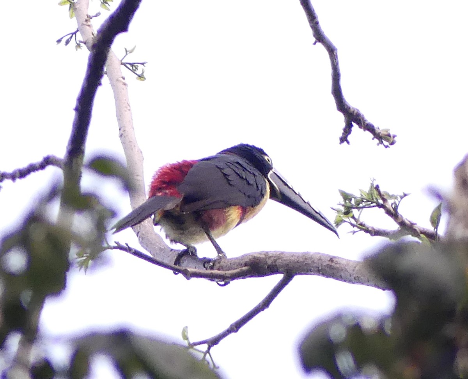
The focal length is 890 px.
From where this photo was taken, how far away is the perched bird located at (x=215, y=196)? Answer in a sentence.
In this image, the depth of the perched bird located at (x=215, y=196) is roughly 44.8in.
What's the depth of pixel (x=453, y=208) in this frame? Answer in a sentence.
From where the picture was taken, pixel (x=453, y=208) is about 19.8in away.
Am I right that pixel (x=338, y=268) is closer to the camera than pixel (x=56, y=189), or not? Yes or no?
no
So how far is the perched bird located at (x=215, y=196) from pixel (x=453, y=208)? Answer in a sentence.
The perched bird located at (x=215, y=196) and pixel (x=453, y=208) sit about 25.6in from each other.
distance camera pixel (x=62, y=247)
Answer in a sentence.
In camera coordinates, pixel (x=62, y=247) has a depth of 19.1in.
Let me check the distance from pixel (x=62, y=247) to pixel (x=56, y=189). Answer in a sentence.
Between pixel (x=62, y=247) and pixel (x=56, y=189), the distance is 1.3in.
